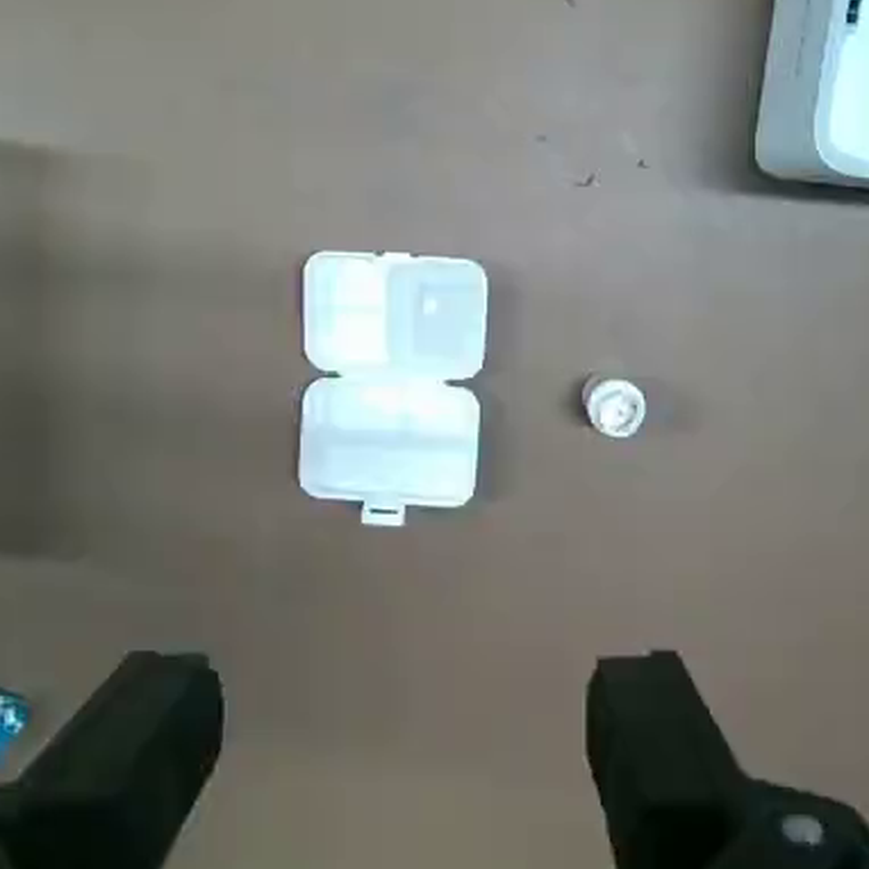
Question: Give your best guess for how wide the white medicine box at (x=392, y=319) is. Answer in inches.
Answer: 3.9 inches

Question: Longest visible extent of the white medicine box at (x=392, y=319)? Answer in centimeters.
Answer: 16.2 centimeters

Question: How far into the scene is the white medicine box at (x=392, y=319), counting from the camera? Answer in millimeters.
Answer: 533 millimeters

